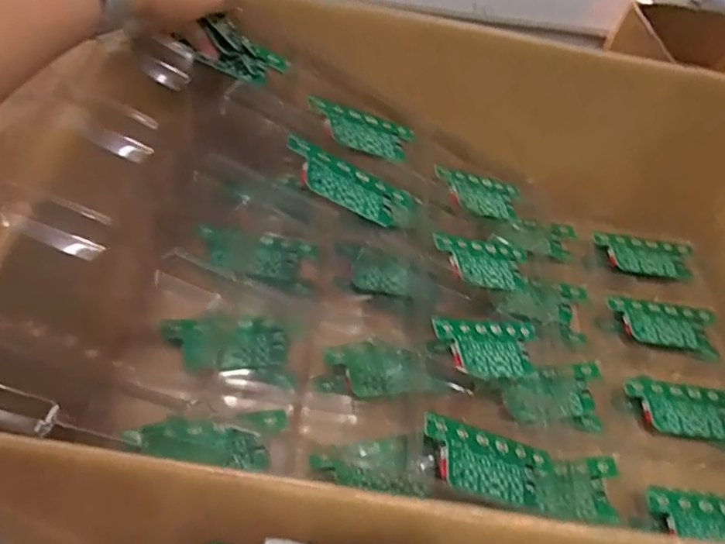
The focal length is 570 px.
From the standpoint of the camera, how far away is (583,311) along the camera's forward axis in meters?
0.667

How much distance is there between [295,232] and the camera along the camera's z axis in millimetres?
682

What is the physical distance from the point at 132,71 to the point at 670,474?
618 millimetres

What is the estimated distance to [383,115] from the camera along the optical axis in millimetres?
643

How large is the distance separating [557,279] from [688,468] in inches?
9.30

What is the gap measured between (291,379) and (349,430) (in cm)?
7.5

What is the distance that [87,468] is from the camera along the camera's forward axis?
0.962ft

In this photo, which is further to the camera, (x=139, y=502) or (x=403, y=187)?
(x=403, y=187)

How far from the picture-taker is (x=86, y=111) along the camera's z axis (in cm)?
43.8

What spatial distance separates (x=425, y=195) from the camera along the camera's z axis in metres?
0.598

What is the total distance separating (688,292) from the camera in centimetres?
68.8

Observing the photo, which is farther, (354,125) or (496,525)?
(354,125)

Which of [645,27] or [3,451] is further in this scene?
[645,27]

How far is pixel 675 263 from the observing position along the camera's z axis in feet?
2.316

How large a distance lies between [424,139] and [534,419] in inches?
13.01

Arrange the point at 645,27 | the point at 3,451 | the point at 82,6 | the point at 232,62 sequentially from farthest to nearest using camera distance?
1. the point at 645,27
2. the point at 232,62
3. the point at 82,6
4. the point at 3,451

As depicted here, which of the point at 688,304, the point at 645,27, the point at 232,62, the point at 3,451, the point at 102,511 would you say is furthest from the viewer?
the point at 645,27

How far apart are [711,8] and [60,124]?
4.334 feet

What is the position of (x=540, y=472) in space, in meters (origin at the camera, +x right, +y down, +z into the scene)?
(0.152, 0.171, 0.490)

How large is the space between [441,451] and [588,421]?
8.35 inches

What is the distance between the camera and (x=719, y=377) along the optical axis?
63.1cm

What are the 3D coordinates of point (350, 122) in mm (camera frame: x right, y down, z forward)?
(-12, -152, 586)

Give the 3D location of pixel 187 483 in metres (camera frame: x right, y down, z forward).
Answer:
(-0.090, 0.108, 0.294)
